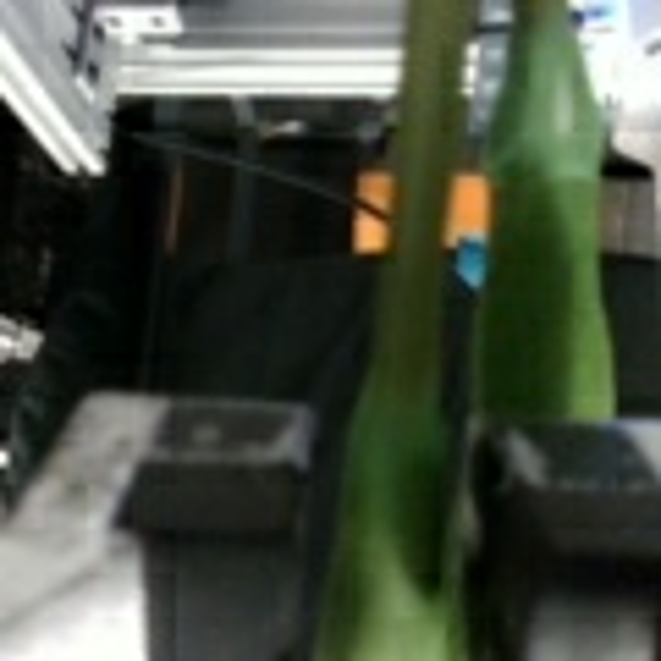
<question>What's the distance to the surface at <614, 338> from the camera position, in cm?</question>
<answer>105.8 centimetres</answer>
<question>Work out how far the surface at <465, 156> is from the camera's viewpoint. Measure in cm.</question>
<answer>208.1 centimetres</answer>
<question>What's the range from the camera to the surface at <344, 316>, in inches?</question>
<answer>43.6 inches</answer>
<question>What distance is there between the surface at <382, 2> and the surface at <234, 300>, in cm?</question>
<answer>62.0 centimetres</answer>
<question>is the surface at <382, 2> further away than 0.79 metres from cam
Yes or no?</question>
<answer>no</answer>
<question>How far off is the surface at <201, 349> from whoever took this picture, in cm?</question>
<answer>112.0 centimetres</answer>
